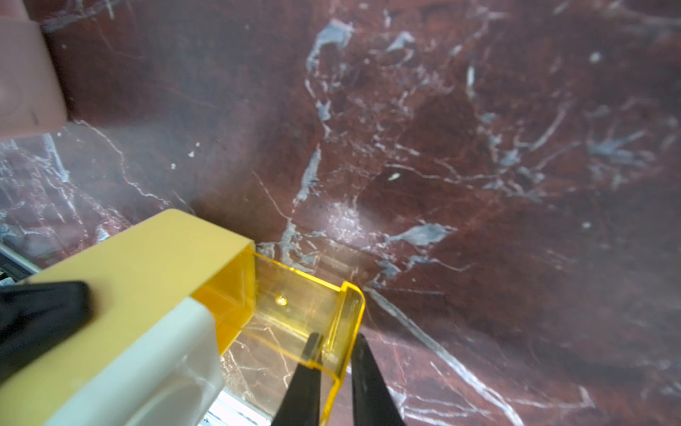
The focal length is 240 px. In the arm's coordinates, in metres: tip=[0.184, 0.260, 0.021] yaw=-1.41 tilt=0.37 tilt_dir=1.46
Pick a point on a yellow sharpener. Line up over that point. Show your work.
Yellow sharpener: pixel (206, 318)
Going straight down, the gripper lands at: (344, 326)
Offset right in the picture ≈ -0.035 m
Offset up in the picture ≈ 0.024 m
Picture right, in the arm's axes = (cos(yaw), sin(yaw)) = (cos(-1.41), sin(-1.41)) = (0.160, -0.987)
Picture up, in the arm's axes = (-sin(yaw), cos(yaw)) = (0.987, 0.160)
Move = offset right * picture right + offset up * picture up = -0.035 * (0.160, -0.987) + 0.024 * (0.987, 0.160) = (0.018, 0.038) m
Goal = tip + move = (0.184, 0.260) + (0.018, 0.038) = (0.202, 0.298) m
Distance to move = sqrt(0.018^2 + 0.038^2) = 0.042 m
Lined up before moving (within 0.02 m)? 0.042 >= 0.02, so no
